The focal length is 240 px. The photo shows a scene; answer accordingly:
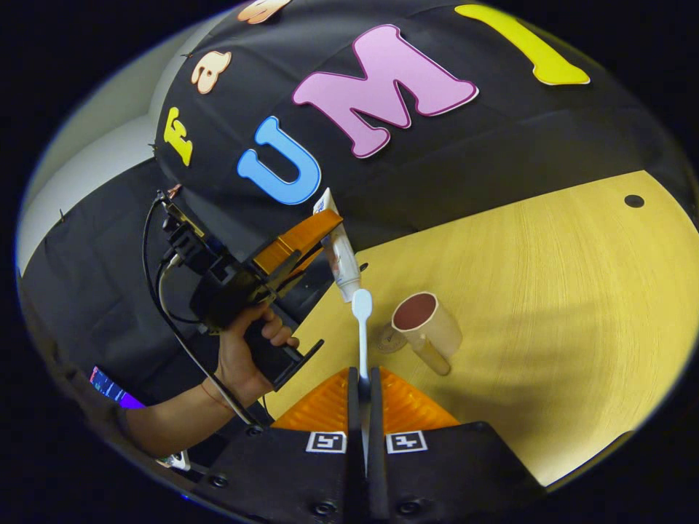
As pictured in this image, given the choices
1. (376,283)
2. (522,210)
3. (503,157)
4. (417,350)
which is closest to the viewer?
(417,350)

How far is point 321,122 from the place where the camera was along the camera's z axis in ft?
1.604

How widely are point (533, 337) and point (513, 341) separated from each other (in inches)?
1.20

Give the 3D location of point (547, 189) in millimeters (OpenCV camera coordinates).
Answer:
(471, -204, 387)

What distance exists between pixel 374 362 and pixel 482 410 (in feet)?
0.789

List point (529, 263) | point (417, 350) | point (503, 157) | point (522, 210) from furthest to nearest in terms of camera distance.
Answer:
point (522, 210)
point (503, 157)
point (529, 263)
point (417, 350)

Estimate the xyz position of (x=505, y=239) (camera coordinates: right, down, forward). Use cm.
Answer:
(33.2, -5.7, 42.2)

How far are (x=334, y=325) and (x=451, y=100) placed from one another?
68.6 centimetres

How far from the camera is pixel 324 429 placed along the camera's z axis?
0.226 ft

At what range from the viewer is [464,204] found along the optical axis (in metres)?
0.550

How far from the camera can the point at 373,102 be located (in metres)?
0.400

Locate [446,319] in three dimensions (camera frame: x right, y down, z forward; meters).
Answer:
(0.137, 0.092, 0.304)

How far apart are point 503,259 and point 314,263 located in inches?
29.85

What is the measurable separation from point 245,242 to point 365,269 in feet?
2.073

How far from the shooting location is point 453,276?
458 millimetres

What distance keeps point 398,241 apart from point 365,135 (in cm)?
42.1

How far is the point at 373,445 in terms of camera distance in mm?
58

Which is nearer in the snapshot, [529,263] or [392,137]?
[529,263]

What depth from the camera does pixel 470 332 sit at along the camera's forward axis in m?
0.322

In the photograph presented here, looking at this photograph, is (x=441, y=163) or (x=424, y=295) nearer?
(x=424, y=295)

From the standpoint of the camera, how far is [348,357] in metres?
0.475

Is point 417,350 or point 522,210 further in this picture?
point 522,210

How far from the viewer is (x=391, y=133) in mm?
456
